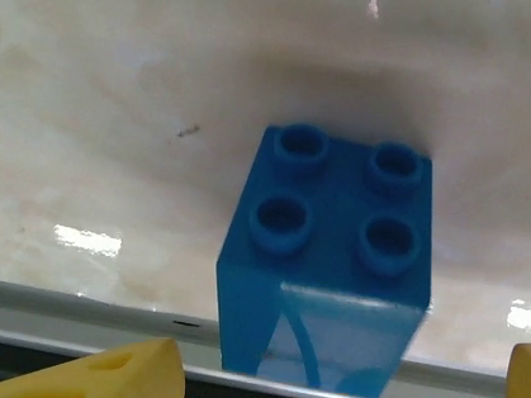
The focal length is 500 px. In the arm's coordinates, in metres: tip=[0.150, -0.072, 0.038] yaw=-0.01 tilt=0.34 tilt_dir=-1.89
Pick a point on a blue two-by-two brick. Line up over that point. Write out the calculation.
Blue two-by-two brick: pixel (330, 256)
Going straight down, the gripper lands at: (344, 366)
Gap right in the image ≈ -0.002 m
Gap up in the image ≈ 0.029 m
Image right, in the arm's axes = (cos(yaw), sin(yaw)) = (cos(-0.01), sin(-0.01)) = (1.000, -0.010)
Image up, in the arm's axes = (-sin(yaw), cos(yaw)) = (0.010, 1.000)
Move = gap right · image right + gap up · image up = -0.002 · (1.000, -0.010) + 0.029 · (0.010, 1.000) = (-0.002, 0.029) m
Goal = tip + move = (0.150, -0.072) + (-0.002, 0.029) = (0.148, -0.043) m
Distance to move = √((-0.002)² + 0.029²) = 0.029 m
Lined up before the move (within 0.02 m)? 0.029 ≥ 0.02, so no
